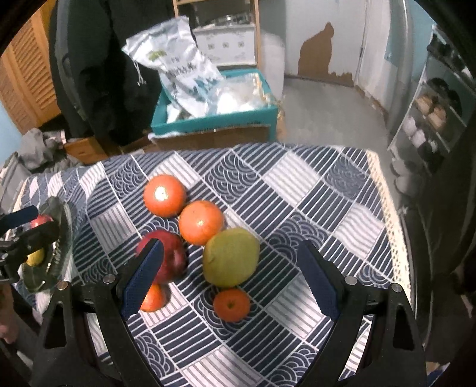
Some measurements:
> Let's figure out how wide the yellow fruit at <232, 253> is.
A. 7 cm
B. 14 cm
C. 3 cm
D. 1 cm
A
